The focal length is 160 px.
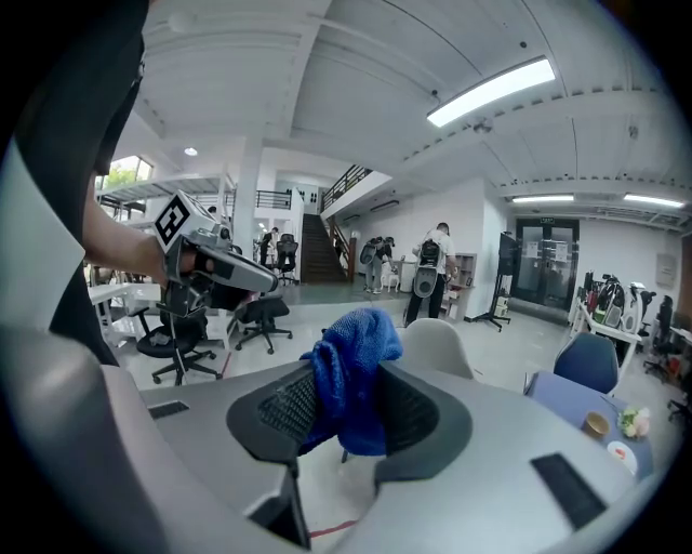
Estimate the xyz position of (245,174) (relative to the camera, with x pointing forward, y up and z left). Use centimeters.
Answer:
(175.2, 139.1, 138.3)

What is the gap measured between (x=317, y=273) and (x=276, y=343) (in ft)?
10.174

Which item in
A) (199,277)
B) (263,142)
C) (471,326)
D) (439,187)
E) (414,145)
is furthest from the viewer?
(439,187)

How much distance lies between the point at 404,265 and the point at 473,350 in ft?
8.037

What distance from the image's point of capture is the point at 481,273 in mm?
2754

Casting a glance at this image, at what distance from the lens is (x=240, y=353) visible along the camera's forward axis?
1580mm

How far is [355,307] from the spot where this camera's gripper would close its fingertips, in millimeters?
2860

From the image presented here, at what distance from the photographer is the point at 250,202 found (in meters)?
1.846

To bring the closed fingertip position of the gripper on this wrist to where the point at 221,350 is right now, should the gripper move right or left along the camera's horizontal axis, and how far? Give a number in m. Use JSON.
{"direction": "left", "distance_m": 1.493}

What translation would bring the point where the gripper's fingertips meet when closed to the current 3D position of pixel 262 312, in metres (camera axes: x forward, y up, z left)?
(1.535, -0.305, 0.946)

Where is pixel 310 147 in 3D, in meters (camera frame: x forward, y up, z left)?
(2.059, 1.991, 0.591)

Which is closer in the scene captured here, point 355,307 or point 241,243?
point 241,243

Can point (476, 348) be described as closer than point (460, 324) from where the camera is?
Yes

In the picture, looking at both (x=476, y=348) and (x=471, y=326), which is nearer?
(x=476, y=348)

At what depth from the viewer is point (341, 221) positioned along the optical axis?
262.61 inches

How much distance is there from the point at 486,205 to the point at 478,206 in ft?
0.558

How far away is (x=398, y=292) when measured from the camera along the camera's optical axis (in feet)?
12.816

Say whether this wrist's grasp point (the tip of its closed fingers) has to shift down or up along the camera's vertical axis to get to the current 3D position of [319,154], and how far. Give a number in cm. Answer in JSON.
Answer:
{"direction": "up", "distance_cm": 206.4}

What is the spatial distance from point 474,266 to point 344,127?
326.9 cm

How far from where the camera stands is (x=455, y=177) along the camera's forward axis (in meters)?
2.832

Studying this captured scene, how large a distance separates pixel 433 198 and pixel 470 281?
2.248 m

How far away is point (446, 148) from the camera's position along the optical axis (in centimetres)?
185.5

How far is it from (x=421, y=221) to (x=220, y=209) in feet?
13.920

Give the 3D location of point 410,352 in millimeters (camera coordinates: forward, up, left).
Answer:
(827, -400, -331)

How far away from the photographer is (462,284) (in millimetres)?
2947

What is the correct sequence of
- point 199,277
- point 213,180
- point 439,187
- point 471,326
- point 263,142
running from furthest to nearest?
point 439,187 → point 471,326 → point 263,142 → point 213,180 → point 199,277

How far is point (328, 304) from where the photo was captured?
8.894 feet
